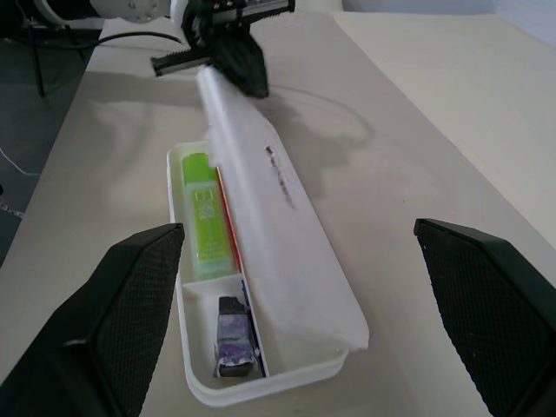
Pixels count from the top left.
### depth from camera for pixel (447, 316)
around 8.4 centimeters

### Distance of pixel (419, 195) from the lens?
around 30.0 centimeters

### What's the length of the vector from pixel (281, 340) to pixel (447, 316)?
around 12.2 centimeters

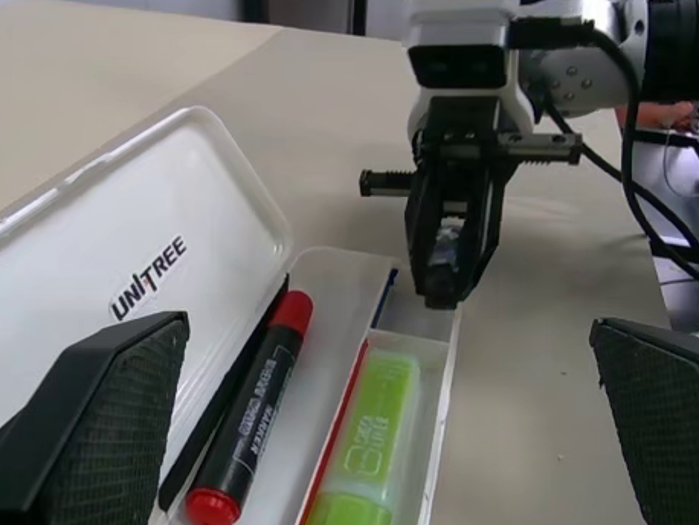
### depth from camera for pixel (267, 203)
around 28.8 centimeters

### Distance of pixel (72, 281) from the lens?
around 19.5 centimeters

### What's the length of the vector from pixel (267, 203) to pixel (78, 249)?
around 10.5 centimeters

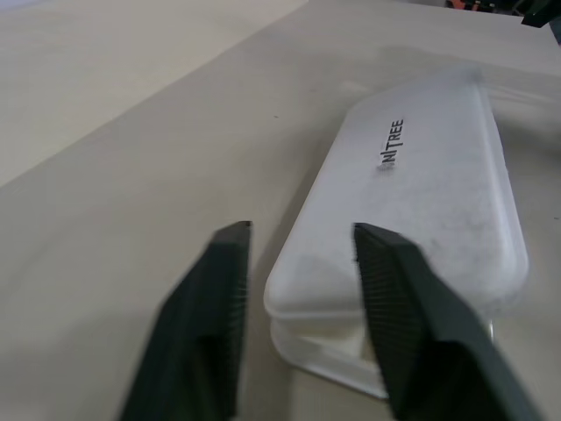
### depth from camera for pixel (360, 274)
around 9.7 centimeters

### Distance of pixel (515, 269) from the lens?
around 10.1 centimeters

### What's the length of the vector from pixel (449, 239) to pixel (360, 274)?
around 4.3 centimeters

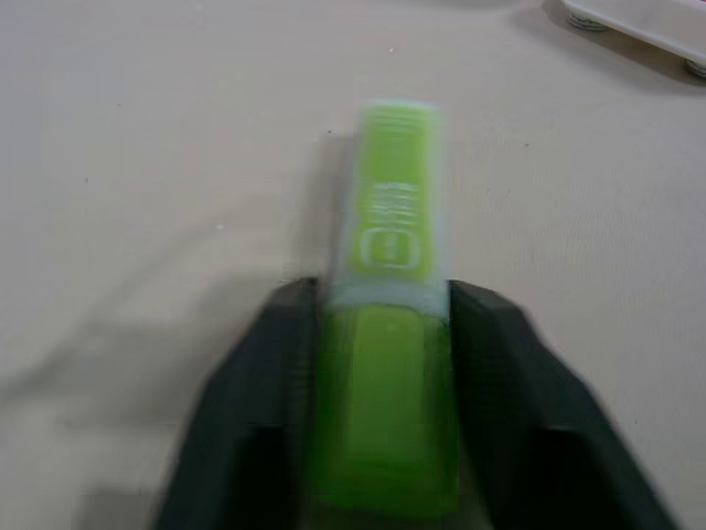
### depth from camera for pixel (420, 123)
around 12.8 centimeters

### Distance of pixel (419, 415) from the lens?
around 7.5 centimeters

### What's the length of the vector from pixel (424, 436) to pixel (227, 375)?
around 3.4 centimeters

